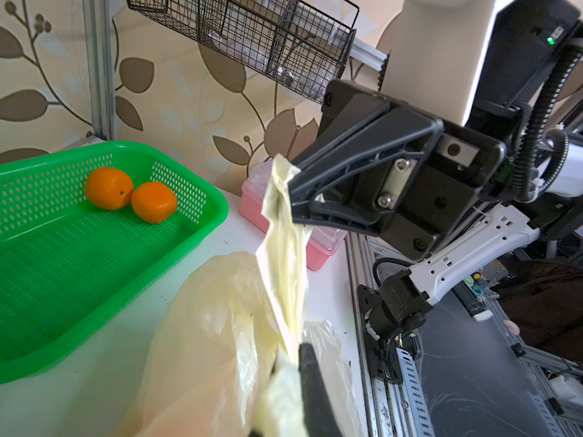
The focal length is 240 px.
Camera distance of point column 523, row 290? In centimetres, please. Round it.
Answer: 107
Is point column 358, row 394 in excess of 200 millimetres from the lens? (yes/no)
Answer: yes
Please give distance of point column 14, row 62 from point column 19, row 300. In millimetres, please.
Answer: 379
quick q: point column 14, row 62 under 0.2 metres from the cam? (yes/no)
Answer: no
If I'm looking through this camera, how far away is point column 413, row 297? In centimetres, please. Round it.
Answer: 43
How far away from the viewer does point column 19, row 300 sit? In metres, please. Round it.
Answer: 0.33
